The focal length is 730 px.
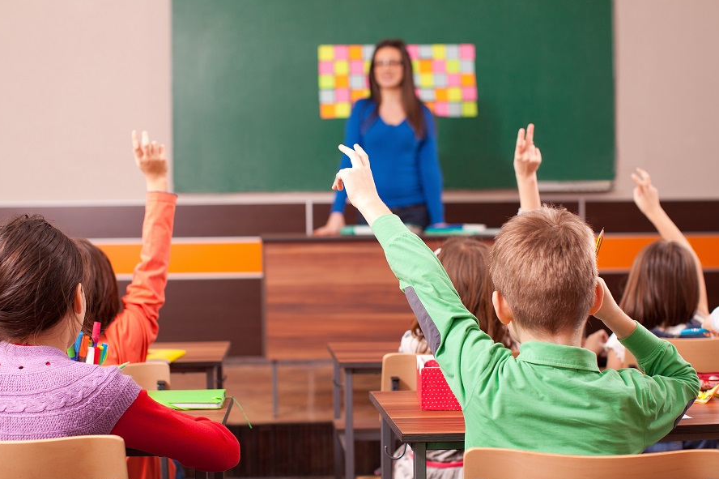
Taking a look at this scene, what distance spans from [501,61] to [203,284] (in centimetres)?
258

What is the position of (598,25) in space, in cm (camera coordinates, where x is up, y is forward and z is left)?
(152, 522, -170)

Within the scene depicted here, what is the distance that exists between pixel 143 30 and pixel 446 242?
367 cm

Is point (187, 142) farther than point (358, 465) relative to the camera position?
Yes

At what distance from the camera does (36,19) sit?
4.92 m

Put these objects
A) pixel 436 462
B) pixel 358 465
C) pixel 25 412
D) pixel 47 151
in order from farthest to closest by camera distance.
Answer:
pixel 47 151 > pixel 358 465 > pixel 436 462 > pixel 25 412

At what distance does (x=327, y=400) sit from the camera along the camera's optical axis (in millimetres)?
3817

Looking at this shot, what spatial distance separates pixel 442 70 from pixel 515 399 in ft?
14.0

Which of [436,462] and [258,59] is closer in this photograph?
[436,462]

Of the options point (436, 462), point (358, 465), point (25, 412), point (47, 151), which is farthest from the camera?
point (47, 151)

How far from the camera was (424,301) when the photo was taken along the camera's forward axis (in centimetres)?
116

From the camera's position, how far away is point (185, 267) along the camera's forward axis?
16.4 feet

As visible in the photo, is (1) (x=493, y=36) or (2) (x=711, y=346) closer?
(2) (x=711, y=346)

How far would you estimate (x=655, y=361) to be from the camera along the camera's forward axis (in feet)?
4.04

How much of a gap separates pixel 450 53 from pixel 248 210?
1.76 m

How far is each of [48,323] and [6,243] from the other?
5.7 inches

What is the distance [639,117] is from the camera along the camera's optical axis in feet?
17.4

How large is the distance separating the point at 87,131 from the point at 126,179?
412 mm

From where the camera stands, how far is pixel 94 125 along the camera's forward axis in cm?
496

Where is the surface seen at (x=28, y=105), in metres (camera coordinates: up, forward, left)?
(0.90, 4.93, 2.23)

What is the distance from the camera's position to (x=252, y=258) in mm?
5039

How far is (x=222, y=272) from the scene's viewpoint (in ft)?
16.5

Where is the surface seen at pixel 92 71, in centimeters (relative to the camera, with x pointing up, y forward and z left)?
(113, 496, 180)
